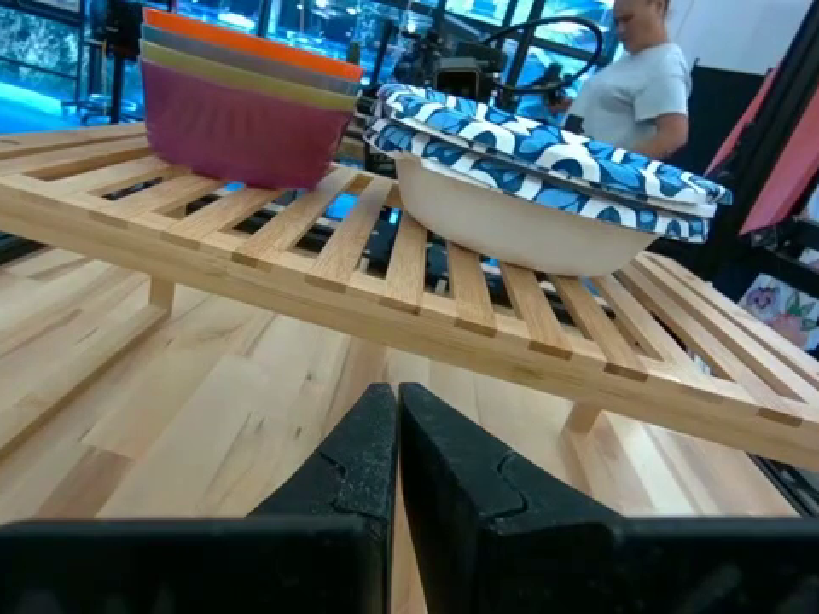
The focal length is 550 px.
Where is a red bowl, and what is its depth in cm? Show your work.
Pixel: (255, 139)
Opposite edges: (148, 111), (332, 156)
Apparent span = sqrt((332 - 148)^2 + (156 - 111)^2) = 189 px
True span ≈ 9.8 cm
Depth = focal length * true span / apparent span = 550 * 9.8 / 189 = 28.5 cm
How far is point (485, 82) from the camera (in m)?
0.602
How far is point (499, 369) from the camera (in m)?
0.204
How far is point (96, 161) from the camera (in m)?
0.265
